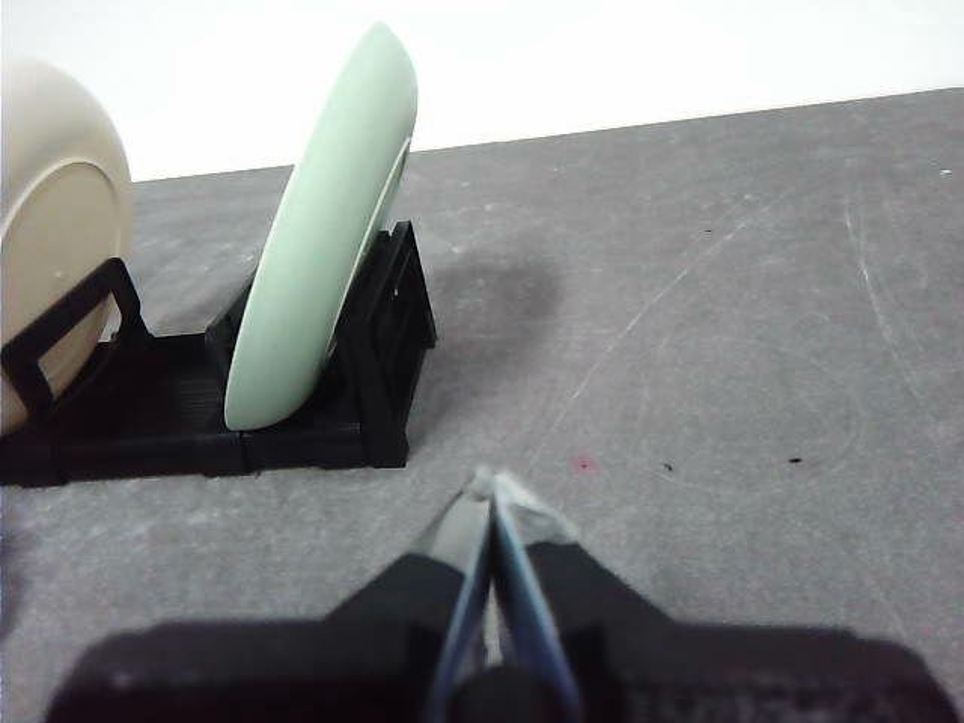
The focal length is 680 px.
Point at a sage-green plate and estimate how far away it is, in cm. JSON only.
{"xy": [342, 184], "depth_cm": 23.9}
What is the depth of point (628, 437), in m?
0.318
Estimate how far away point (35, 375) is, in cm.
33.0
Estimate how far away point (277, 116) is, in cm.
74.9
